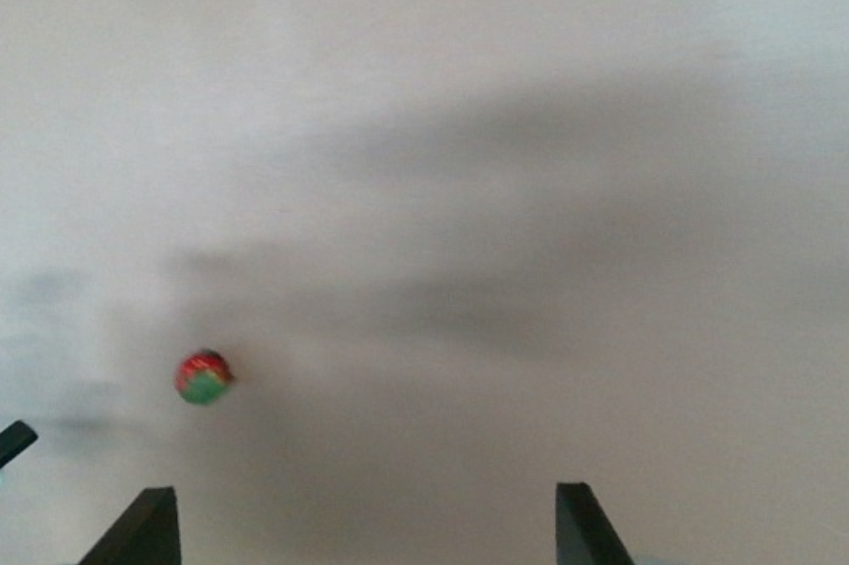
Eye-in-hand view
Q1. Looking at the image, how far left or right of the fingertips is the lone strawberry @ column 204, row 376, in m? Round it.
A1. 0.12 m left

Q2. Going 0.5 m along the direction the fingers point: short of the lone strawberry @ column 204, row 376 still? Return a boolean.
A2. False

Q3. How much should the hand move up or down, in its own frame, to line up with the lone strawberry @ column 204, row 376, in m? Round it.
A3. 0.04 m down

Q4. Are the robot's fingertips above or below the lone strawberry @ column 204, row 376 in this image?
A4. Below

